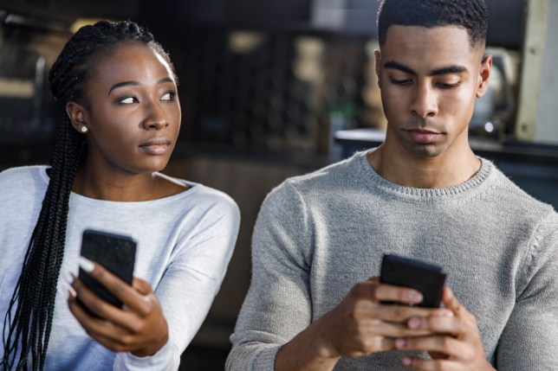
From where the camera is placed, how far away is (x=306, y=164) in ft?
13.5

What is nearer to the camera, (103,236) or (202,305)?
(103,236)

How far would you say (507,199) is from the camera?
59.9 inches

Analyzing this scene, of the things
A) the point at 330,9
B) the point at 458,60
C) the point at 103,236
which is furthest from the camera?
the point at 330,9

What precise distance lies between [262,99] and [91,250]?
3.99m

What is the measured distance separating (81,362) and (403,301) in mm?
727

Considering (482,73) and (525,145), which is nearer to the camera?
(482,73)

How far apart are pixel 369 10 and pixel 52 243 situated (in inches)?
134

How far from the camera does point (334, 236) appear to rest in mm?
1539

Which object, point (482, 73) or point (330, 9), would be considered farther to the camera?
point (330, 9)

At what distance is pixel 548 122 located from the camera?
2.64 metres

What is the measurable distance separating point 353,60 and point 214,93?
0.95m

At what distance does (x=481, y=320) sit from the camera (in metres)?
1.45

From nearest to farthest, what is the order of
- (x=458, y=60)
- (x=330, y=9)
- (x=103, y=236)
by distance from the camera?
(x=103, y=236) → (x=458, y=60) → (x=330, y=9)

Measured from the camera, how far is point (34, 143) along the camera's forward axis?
360cm

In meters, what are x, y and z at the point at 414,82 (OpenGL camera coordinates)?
(0.25, 0.19, -1.43)

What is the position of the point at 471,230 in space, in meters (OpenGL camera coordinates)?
(0.37, -0.09, -1.49)

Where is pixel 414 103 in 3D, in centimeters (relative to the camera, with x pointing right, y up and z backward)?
(25, 15, -142)

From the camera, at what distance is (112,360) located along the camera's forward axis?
1509 millimetres

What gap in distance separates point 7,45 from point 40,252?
208 cm

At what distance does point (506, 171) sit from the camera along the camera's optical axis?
248 cm

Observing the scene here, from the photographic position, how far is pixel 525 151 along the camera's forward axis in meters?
2.47

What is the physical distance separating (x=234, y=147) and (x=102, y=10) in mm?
1148
